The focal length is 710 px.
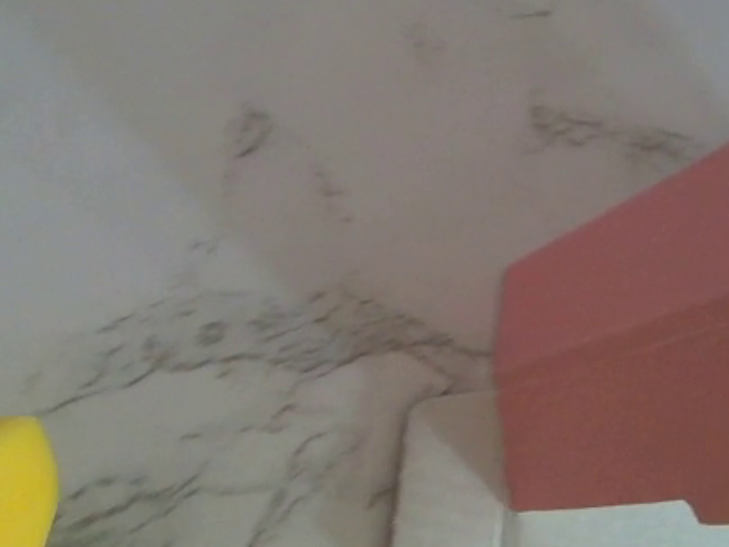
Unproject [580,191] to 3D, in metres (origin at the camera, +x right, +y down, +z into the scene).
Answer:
(0.059, -0.022, 0.189)

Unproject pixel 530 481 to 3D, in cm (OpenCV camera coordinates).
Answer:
(3.3, 4.2, 14.1)

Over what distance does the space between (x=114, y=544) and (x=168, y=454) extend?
1.6 centimetres

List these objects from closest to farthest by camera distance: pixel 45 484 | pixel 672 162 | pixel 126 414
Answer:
pixel 45 484, pixel 126 414, pixel 672 162

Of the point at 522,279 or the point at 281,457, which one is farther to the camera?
the point at 522,279

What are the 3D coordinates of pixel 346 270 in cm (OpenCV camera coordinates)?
(-0.4, -0.1, 14.9)

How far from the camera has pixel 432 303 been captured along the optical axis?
0.512 ft

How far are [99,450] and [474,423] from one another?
2.90 inches

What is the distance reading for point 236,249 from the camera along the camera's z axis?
14.0 cm

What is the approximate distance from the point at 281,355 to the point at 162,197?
38 mm

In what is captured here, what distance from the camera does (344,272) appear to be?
149 mm

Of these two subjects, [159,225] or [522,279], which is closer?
[159,225]

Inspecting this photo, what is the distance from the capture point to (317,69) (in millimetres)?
163

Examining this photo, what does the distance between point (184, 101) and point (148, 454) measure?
2.75 inches

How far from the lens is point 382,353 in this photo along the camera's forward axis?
147mm

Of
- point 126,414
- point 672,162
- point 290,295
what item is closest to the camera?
point 126,414

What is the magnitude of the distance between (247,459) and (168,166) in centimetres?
5.8

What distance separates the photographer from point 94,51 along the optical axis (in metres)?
0.140

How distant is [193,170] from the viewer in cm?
14.1

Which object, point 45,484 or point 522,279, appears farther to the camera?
point 522,279

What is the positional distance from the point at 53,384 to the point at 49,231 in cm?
2.7

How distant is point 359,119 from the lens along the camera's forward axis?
6.44 inches

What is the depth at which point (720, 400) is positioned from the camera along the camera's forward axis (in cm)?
10.2
